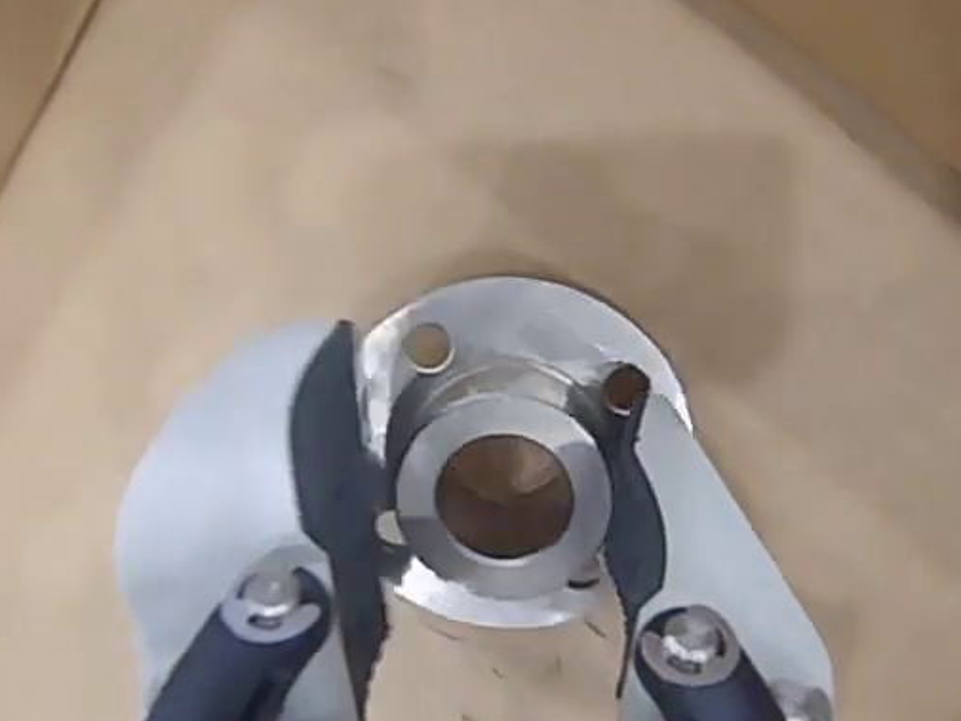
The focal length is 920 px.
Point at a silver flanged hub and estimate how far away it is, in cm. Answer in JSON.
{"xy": [495, 390], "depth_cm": 12.5}
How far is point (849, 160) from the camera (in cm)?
13.0
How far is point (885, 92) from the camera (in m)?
0.111
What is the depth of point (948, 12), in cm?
8.0
